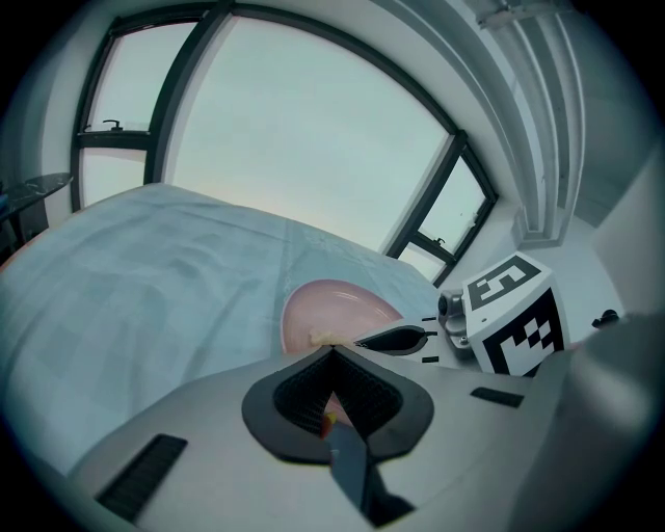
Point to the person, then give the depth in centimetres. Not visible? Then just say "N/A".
N/A
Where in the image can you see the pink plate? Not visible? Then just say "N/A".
(338, 311)
